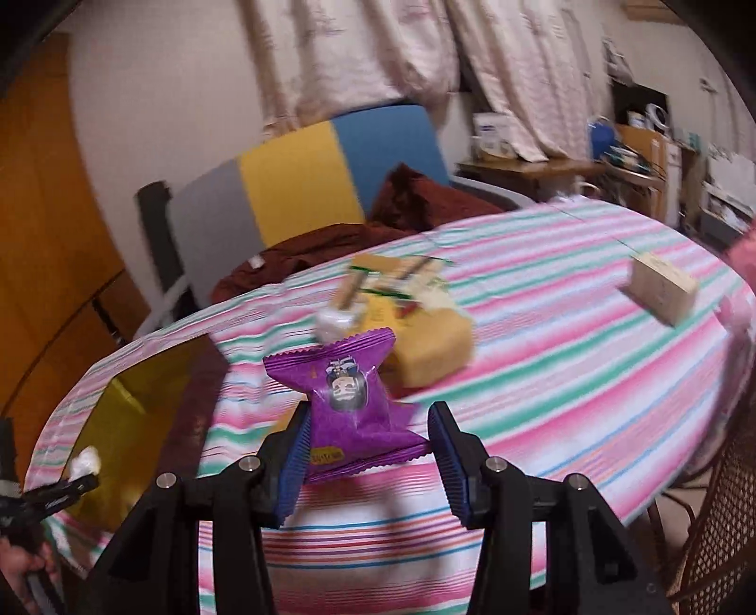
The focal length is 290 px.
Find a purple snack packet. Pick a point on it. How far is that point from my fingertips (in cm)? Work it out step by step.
Where the fingertips would meet: at (373, 410), depth ≈ 12.9 cm
Purple snack packet: at (358, 430), depth ≈ 9.9 cm
Ahead = object depth - fingertip depth = 9.9 - 12.9 = -3.0 cm
Right of the fingertips ≈ -0.6 cm
Down from the fingertips ≈ -0.1 cm
Distance = sqrt(ahead^2 + right^2 + down^2) = sqrt((-3.0)^2 + (-0.6)^2 + (-0.1)^2) = 3.1 cm
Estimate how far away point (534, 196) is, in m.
0.841
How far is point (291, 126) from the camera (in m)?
0.955
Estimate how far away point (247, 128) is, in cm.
96.1
